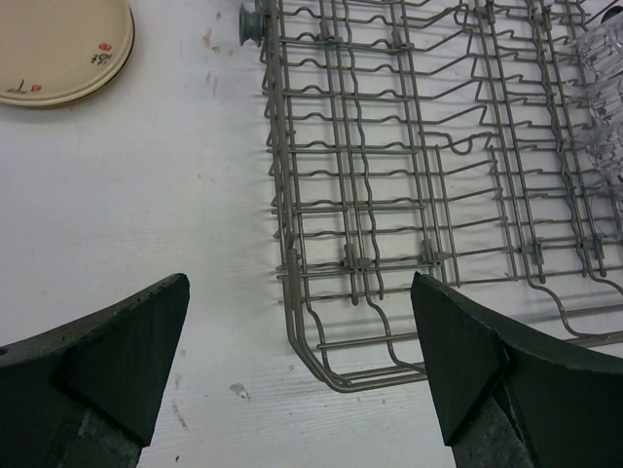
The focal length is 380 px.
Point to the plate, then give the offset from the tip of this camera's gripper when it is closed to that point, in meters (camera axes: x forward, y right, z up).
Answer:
[58,49], offset (0.168, -0.210, 0.183)

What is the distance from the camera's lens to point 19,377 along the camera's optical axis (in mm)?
66

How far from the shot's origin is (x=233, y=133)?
0.356 m

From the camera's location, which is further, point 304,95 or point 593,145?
point 593,145

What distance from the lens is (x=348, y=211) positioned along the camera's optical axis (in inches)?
14.48

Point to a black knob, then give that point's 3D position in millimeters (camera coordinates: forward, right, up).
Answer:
(252, 21), at (290, -50, 166)

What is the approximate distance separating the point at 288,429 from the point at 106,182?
26.2 cm

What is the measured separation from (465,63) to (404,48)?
8.1 centimetres

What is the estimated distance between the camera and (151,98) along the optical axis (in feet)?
1.125

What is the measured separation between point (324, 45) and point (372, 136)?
107 mm

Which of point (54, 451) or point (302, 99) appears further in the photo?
point (302, 99)

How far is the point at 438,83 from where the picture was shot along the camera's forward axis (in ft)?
1.382

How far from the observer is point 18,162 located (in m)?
0.308

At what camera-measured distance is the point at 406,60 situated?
415 millimetres

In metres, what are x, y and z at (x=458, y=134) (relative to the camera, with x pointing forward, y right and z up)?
(0.416, 0.156, 0.113)

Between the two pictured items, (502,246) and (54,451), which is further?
(502,246)

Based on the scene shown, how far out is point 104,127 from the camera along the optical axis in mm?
329

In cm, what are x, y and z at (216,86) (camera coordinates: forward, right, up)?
(36.0, -9.6, 14.4)

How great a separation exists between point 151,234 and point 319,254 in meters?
0.149

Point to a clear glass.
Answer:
(603, 88)
